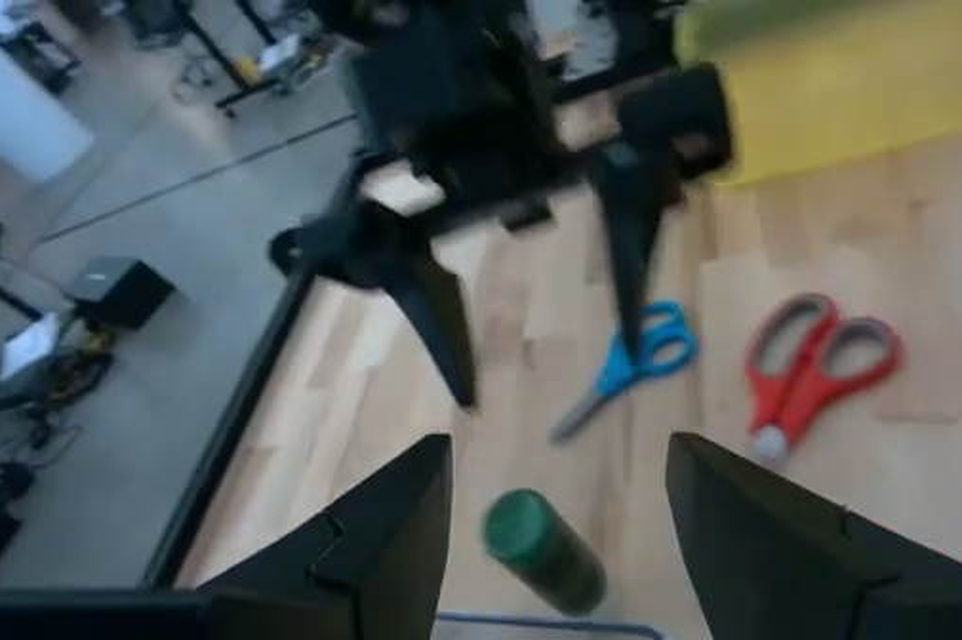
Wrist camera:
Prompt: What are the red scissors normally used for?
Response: Cutting materials such as paper

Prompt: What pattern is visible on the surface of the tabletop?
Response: The tabletop shows a pattern of joined strips in lighter and darker wood tones.

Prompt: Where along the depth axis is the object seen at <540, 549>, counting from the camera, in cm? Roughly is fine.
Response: 25 cm

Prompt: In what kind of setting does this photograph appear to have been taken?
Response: It appears to have been taken in an indoor workspace with equipment and cables on a grey floor.

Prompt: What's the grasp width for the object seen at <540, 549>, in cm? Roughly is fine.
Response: 3 cm

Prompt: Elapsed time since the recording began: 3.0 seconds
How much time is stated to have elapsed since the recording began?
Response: 3.0 seconds

